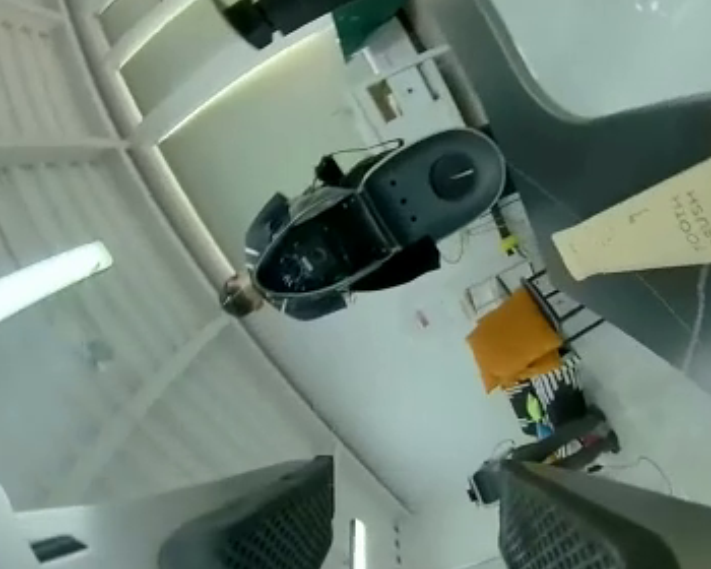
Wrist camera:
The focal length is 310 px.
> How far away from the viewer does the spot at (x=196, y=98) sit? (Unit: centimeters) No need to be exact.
259 cm
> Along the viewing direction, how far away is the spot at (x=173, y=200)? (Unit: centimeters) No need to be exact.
288 cm
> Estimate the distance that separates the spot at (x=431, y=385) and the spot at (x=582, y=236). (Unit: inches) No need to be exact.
127 in
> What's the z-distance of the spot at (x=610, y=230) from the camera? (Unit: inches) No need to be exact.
7 in
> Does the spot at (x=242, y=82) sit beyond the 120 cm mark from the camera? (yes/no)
yes
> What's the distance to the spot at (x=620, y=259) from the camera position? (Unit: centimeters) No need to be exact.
18 cm
